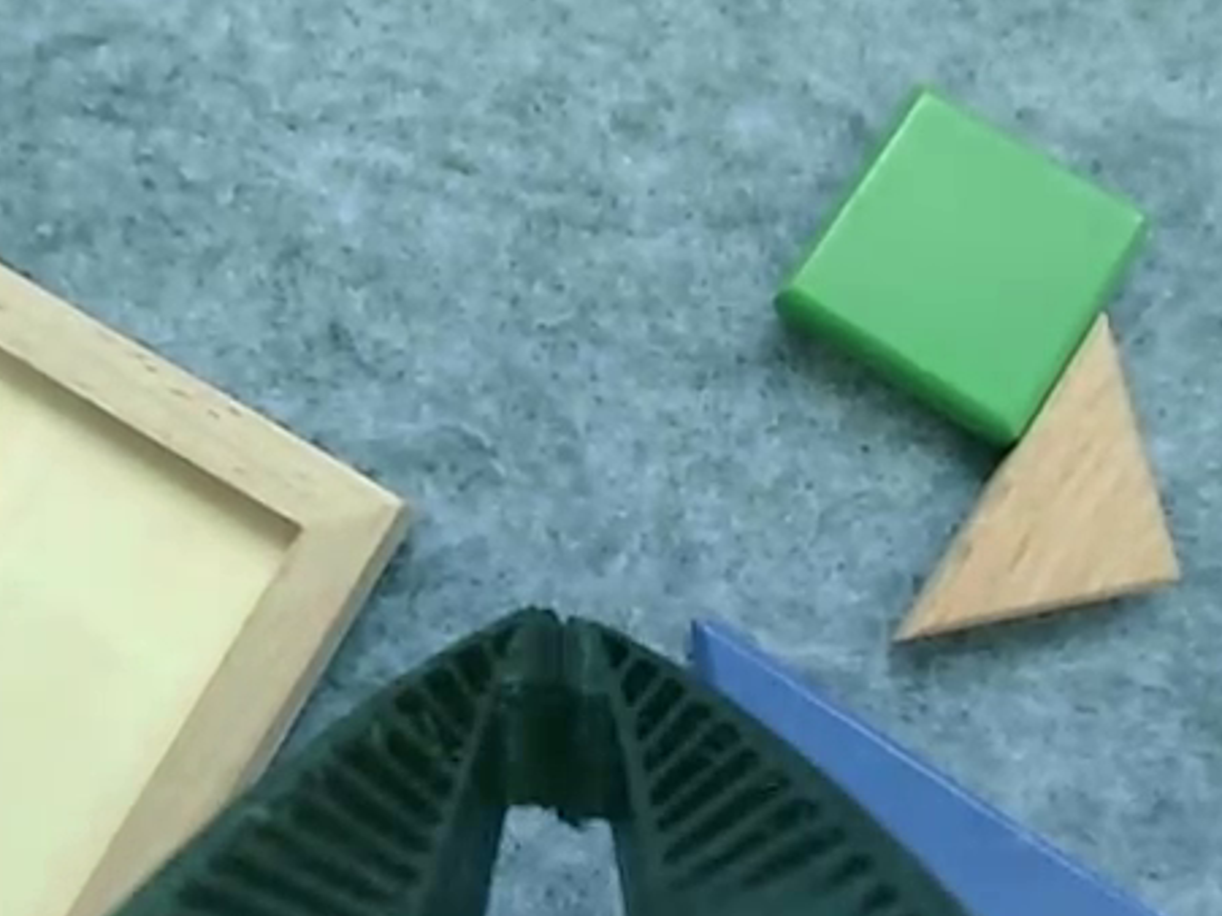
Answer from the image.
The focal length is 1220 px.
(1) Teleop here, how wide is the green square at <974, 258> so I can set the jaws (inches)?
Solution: 1.3in
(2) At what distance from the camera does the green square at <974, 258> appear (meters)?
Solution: 0.157m
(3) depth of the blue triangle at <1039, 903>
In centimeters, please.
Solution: 14.2cm
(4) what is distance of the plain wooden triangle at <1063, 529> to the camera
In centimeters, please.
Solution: 15.0cm
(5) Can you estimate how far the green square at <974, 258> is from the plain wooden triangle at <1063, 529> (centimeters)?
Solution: 3.6cm
